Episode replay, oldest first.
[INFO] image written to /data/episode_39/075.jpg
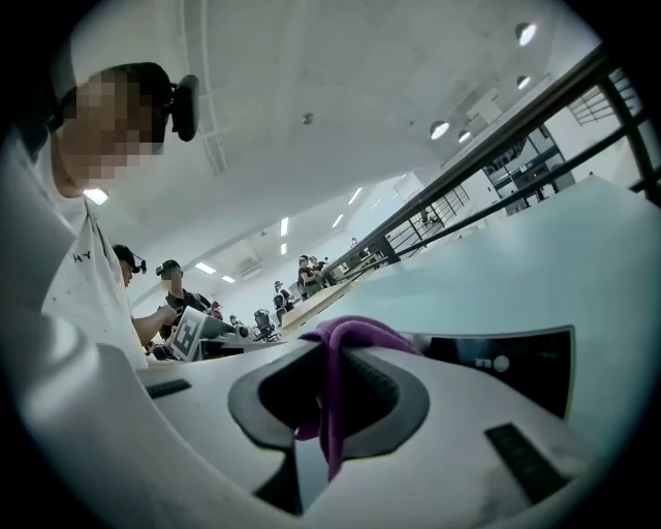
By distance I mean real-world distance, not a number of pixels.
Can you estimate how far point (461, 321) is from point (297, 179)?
I get 2.94 m.
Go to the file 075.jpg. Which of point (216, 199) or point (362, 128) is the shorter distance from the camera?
Point (216, 199), it seems.
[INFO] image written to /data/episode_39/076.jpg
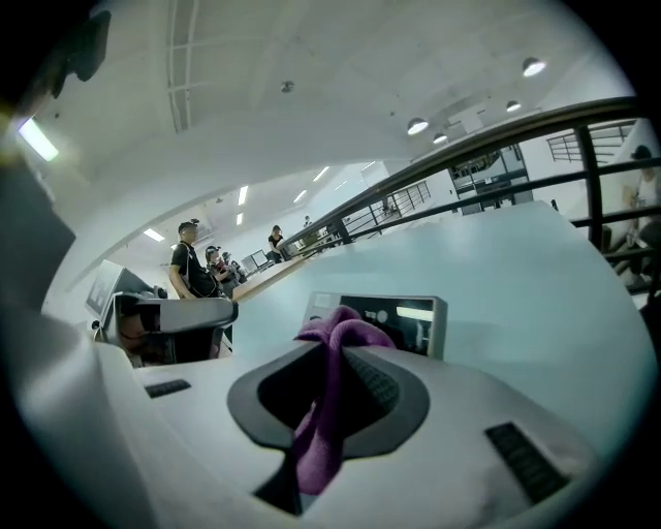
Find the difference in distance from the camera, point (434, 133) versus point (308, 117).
Point (434, 133) sits 1.41 m further back.
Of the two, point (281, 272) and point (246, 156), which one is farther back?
I think point (246, 156).
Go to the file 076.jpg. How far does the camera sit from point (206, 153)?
It's 1.63 m away.
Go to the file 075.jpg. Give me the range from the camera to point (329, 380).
Somewhere near 0.09 m.
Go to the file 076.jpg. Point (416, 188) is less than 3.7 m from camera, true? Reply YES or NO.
NO
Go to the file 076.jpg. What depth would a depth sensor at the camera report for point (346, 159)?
About 3.27 m.
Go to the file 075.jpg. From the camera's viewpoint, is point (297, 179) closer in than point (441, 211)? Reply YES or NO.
YES
